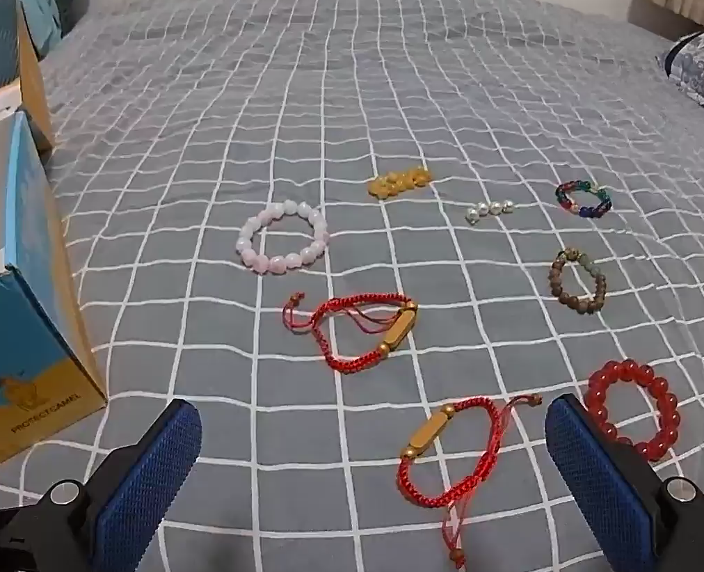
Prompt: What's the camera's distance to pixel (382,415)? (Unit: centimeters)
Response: Roughly 23.3 centimeters from the viewpoint.

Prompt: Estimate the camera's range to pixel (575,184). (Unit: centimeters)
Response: I'd estimate 39.9 centimeters.

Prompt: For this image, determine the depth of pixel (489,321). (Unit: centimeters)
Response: Maybe 27.8 centimeters.

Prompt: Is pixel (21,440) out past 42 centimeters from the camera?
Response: No

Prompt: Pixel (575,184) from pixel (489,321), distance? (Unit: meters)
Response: Around 0.227 meters, point to point.

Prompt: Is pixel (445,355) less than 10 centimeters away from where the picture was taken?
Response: No

